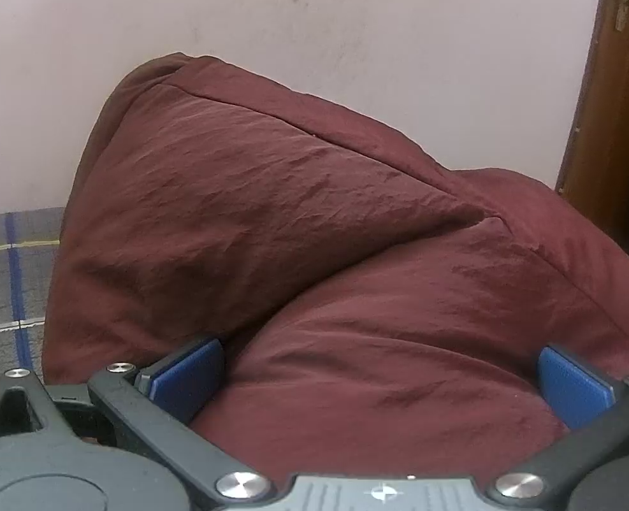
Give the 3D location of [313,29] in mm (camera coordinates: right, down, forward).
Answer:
(-8, -257, 504)

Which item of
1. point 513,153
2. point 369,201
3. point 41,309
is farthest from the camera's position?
point 513,153

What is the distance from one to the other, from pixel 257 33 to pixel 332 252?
41.2cm

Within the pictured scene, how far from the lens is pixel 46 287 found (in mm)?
316

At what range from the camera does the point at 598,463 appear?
0.06 meters

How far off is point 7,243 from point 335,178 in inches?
13.72

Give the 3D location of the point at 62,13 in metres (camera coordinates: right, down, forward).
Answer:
(-0.245, -0.218, 0.358)

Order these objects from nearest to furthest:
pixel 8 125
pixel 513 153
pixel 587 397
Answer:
pixel 587 397, pixel 8 125, pixel 513 153

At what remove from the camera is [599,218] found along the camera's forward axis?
3.389 ft

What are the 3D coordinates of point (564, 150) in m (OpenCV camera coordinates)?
(0.499, -0.211, 0.847)

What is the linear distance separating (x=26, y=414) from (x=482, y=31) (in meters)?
0.71

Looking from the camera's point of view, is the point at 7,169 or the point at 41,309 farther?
the point at 7,169

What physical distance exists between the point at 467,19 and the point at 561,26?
0.25 metres

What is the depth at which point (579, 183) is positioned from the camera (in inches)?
36.30

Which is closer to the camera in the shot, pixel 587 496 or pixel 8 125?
pixel 587 496

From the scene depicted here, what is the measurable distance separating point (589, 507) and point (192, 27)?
496 mm

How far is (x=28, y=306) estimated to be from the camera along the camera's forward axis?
0.29 metres

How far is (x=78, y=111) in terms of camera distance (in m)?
0.41

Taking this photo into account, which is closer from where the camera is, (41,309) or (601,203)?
(41,309)

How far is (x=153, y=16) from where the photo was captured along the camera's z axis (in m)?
0.41

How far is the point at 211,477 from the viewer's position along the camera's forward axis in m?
0.07

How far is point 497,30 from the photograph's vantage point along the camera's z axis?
63.3 cm

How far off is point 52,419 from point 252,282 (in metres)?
0.08
